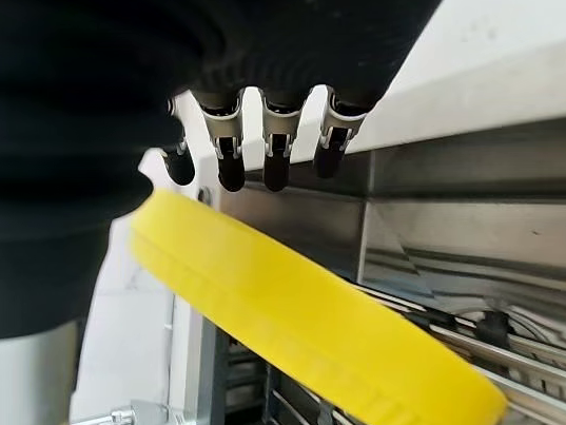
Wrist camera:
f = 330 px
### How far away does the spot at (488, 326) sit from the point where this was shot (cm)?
It's roughly 22.8 cm from the lens.

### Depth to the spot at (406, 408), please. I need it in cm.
10.3 cm or so.

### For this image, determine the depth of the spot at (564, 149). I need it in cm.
16.7 cm from the camera.

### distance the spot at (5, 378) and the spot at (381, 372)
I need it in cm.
Roughly 9.5 cm in a straight line.

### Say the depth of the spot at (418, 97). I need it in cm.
It's roughly 20.5 cm from the lens.

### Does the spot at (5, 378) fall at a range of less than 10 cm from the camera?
Yes.

